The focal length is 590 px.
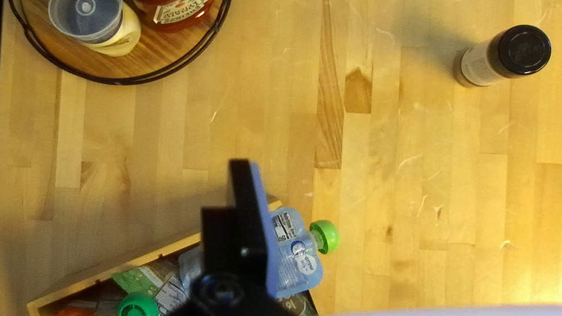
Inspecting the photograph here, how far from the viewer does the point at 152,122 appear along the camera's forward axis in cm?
63.2

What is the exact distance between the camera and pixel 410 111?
0.655m

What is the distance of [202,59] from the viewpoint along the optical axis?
0.636 meters

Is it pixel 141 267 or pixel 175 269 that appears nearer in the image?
pixel 141 267

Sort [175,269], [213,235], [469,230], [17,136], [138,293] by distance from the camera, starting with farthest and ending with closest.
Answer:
[469,230], [17,136], [175,269], [138,293], [213,235]

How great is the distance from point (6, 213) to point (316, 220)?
338 mm

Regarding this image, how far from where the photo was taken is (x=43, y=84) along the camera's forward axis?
62.0cm

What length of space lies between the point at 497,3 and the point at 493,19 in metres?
0.018

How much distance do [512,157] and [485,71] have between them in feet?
0.397

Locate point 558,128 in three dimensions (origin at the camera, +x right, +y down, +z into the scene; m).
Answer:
(0.282, -0.031, 0.667)

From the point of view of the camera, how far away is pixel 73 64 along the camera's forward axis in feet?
1.975

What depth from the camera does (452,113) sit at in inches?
25.92

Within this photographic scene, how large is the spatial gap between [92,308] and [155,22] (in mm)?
282

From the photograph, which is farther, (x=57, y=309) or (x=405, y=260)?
(x=405, y=260)

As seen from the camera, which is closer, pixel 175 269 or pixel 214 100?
pixel 175 269

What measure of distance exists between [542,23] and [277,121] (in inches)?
11.52

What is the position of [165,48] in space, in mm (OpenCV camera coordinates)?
(-121, -116, 608)

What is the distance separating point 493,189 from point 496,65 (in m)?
0.157

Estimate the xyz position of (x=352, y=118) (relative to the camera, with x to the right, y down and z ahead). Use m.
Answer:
(0.073, -0.042, 0.650)

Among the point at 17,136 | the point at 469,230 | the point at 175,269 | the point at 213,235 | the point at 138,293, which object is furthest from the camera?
the point at 469,230

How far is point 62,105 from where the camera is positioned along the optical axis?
2.042ft

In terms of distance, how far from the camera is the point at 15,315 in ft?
2.028

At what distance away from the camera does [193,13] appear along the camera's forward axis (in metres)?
0.570
